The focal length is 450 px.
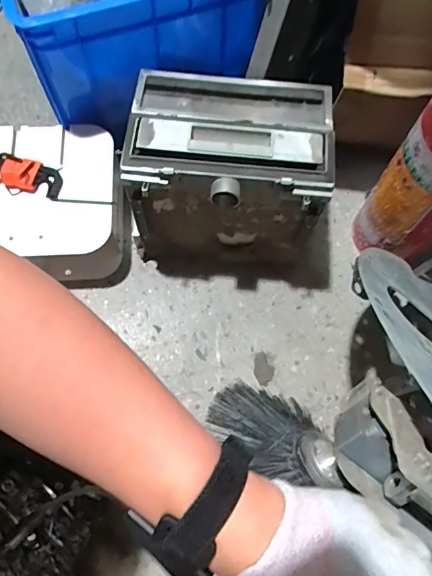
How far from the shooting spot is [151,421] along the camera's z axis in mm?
264

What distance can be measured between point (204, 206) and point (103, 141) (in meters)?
0.561

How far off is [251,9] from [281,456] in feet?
2.117

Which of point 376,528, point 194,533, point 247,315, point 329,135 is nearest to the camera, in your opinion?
point 194,533

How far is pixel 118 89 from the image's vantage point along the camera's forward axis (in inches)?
30.66

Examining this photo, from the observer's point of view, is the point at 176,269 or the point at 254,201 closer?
the point at 254,201

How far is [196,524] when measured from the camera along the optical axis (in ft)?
0.813

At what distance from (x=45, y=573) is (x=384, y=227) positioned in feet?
2.286

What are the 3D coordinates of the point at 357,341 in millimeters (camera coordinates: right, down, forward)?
(239, 90, 756)

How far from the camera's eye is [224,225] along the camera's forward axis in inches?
26.45

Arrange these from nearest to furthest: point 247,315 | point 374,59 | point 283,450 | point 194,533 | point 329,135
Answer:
point 194,533 → point 283,450 → point 329,135 → point 374,59 → point 247,315

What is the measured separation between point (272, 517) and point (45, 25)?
0.635 meters

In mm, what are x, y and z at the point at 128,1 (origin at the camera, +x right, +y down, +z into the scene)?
(-116, -381, 595)

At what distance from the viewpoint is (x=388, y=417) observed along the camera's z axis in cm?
37.7

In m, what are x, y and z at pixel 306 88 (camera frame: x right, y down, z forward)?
(0.126, -0.279, 0.626)

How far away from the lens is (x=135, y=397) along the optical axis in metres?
0.266

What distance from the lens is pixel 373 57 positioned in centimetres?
65.2

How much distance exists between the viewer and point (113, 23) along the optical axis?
2.054ft

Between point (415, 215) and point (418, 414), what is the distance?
327 mm

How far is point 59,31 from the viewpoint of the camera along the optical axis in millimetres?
609

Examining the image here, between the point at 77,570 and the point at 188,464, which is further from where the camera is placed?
the point at 77,570

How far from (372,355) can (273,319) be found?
0.173 meters

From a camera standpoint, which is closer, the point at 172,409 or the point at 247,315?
the point at 172,409
